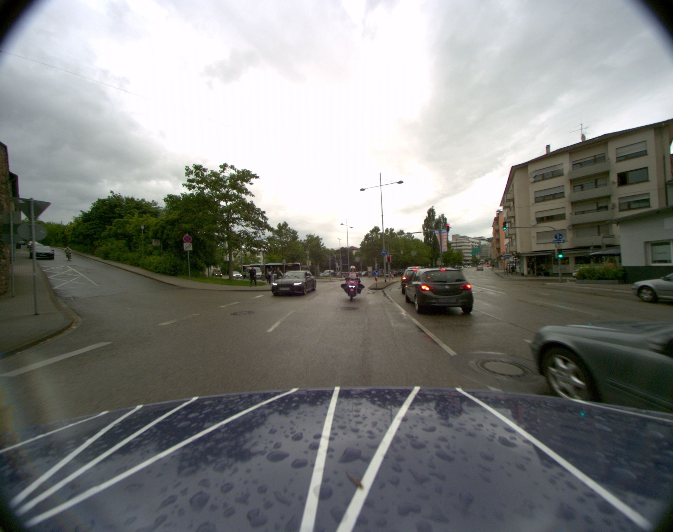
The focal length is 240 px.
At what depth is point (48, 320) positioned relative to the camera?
7365 millimetres

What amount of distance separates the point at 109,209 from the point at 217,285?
136 ft

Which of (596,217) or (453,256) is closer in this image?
(596,217)

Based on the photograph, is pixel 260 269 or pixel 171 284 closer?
pixel 171 284

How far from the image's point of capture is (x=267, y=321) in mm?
7523

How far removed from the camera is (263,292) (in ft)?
55.1

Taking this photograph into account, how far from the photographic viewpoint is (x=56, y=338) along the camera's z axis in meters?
5.59

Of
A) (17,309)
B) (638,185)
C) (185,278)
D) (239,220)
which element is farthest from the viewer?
(638,185)

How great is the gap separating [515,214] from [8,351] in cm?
4949

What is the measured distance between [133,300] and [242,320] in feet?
27.1

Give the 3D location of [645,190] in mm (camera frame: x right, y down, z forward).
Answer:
(33755, -8529, 25889)

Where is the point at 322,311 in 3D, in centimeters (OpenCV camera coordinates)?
(-59, 165, 908)

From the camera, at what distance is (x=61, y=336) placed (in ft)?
19.3

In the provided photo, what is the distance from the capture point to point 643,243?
550 inches

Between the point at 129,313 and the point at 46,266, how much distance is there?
25520 millimetres

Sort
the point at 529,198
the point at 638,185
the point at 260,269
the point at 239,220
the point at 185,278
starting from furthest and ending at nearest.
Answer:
1. the point at 260,269
2. the point at 529,198
3. the point at 638,185
4. the point at 239,220
5. the point at 185,278

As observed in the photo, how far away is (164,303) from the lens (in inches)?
437

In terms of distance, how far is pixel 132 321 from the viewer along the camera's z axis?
24.7ft

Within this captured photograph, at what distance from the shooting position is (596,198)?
94.2 feet

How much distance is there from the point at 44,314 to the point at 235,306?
21.3 ft

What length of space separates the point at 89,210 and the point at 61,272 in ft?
116

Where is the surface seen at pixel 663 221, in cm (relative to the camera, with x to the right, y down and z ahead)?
(1758, -254, 1276)
